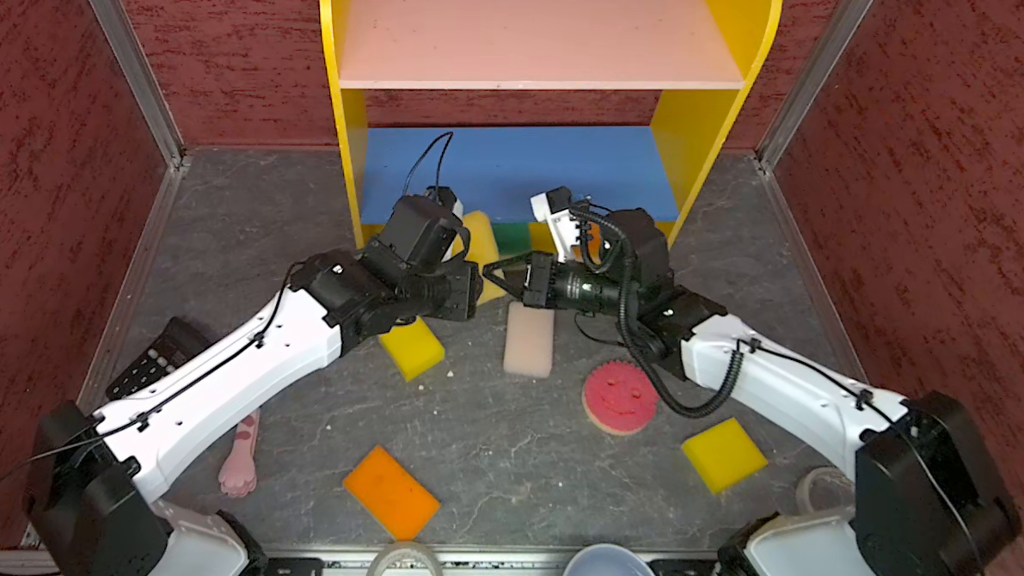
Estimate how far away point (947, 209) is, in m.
0.839
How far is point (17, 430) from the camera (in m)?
0.819
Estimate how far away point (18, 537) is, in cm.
82.8
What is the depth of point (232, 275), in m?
1.053
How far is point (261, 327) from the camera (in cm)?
49.7
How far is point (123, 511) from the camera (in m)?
0.399
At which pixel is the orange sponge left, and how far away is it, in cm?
(387, 490), 82.2 cm
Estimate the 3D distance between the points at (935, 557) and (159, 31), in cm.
118.5
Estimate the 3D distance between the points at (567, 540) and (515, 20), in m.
0.680
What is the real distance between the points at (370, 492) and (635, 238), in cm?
49.1
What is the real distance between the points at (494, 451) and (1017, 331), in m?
0.649
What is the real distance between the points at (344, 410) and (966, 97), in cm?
93.8
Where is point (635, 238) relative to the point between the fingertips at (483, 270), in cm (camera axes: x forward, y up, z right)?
-16.0, 4.8, 14.5
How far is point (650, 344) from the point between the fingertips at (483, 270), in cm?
23.7
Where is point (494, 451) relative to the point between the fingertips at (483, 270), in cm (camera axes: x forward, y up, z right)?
7.5, -26.0, 2.0
